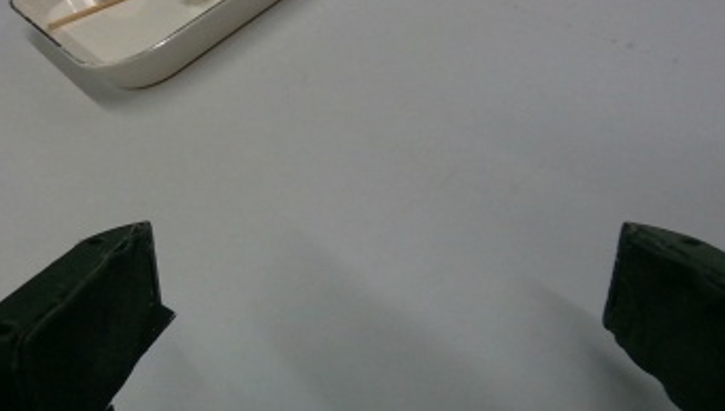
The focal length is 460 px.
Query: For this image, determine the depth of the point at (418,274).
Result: around 12.3 centimetres
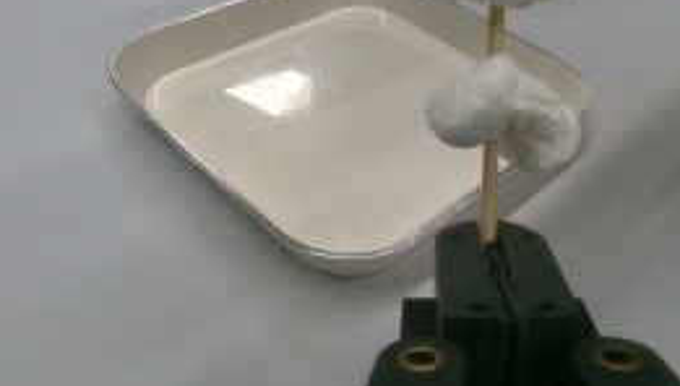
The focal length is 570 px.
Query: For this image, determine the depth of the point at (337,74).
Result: around 25.9 centimetres
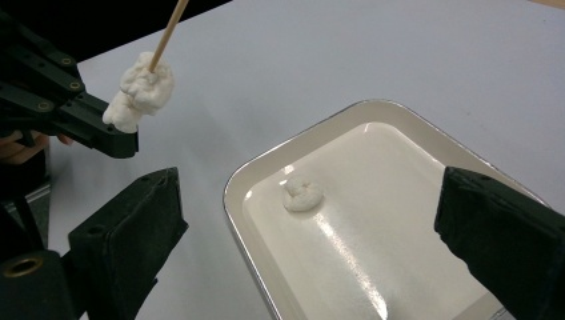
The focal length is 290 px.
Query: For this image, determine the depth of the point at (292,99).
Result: around 27.3 centimetres
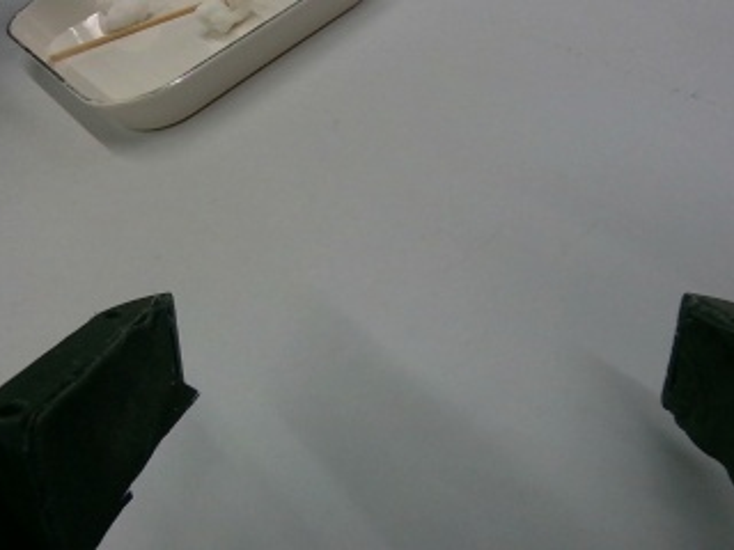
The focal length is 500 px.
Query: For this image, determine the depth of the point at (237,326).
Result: around 13.6 centimetres
